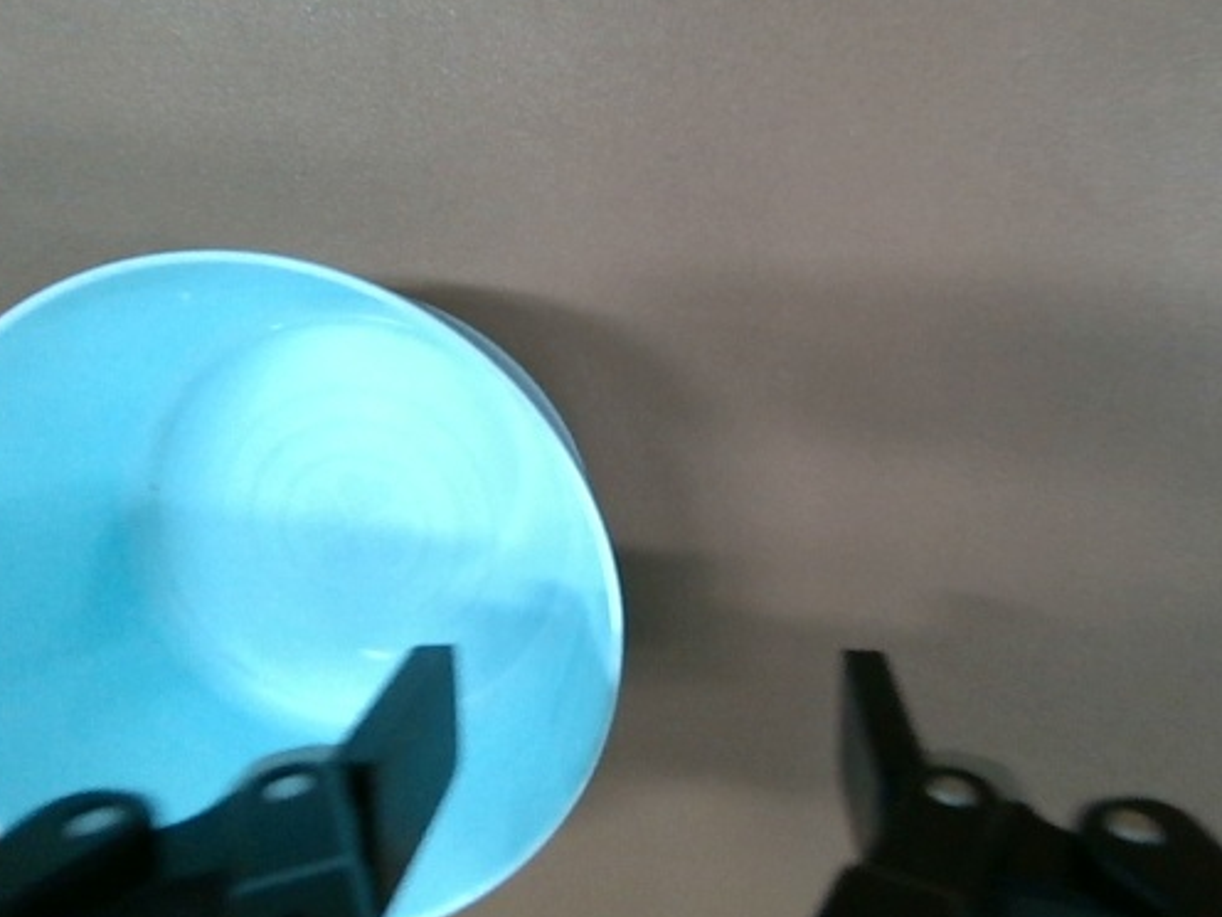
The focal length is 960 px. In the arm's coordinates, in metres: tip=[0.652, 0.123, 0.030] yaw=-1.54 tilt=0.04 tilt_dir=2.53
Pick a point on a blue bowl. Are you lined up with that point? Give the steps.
Blue bowl: at (220, 516)
Going straight down, the gripper lands at: (667, 615)
Gap right in the image ~ -0.087 m
Gap up in the image ~ 0.023 m
Image right, in the arm's axes = (cos(yaw), sin(yaw)) = (cos(-1.54), sin(-1.54)) = (0.031, -1.000)
Image up, in the arm's axes = (-sin(yaw), cos(yaw)) = (1.000, 0.031)
Move = gap right * image right + gap up * image up = -0.087 * (0.031, -1.000) + 0.023 * (1.000, 0.031) = (0.020, 0.088) m
New position = tip + move = (0.652, 0.123) + (0.020, 0.088) = (0.672, 0.211) m
Length of the move = sqrt(0.020**2 + 0.088**2) = 0.090 m
Lined up (within 0.02 m)? 0.090 >= 0.02, so no
